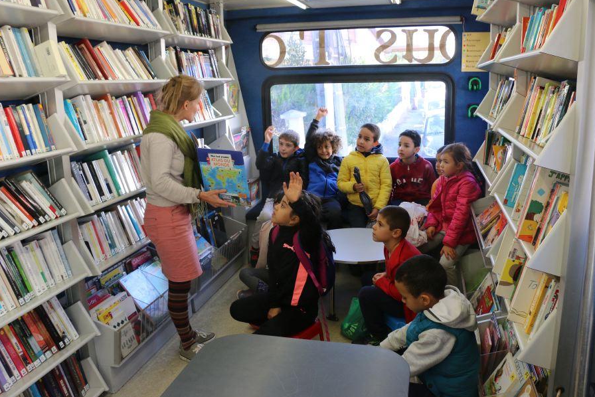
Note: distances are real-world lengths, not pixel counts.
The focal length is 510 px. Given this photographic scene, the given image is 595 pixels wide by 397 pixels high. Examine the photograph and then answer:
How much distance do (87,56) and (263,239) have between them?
182 centimetres

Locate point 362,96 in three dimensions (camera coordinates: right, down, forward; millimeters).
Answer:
(687, -1082, 5438)

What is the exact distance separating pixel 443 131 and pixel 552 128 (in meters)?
3.33

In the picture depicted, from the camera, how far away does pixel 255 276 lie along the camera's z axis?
3.83 meters

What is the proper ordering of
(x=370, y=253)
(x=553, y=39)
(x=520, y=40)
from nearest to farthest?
(x=553, y=39) → (x=520, y=40) → (x=370, y=253)

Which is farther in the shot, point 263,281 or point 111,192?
point 263,281

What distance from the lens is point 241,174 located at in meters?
2.88

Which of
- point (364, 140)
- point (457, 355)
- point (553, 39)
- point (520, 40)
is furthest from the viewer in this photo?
point (364, 140)

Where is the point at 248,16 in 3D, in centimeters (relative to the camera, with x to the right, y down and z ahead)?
(-51, -190, 537)

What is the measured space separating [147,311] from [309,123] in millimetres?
3090

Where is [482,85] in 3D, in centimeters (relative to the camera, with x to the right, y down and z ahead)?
(182, -111, 504)

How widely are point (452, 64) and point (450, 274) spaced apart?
7.91 feet

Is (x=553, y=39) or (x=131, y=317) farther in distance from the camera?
(x=131, y=317)

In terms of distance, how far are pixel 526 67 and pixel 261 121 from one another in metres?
3.57

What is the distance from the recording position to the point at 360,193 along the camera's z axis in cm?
459

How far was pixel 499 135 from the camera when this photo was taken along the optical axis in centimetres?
365

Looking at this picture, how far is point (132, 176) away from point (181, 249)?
0.65 meters

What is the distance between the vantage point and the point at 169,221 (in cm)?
292

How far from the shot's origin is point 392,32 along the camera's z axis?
518 centimetres

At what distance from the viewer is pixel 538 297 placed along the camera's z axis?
6.42 feet

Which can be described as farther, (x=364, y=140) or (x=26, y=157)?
(x=364, y=140)

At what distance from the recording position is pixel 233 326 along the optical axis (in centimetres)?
367

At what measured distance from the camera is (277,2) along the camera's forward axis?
5.02m
